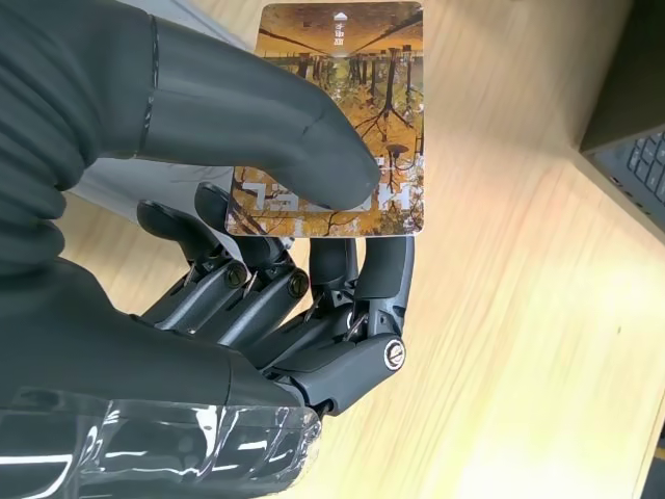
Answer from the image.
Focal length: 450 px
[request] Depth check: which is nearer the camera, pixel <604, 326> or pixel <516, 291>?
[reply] pixel <516, 291>
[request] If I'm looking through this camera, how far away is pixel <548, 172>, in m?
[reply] 0.350
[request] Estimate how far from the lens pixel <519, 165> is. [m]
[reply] 0.337
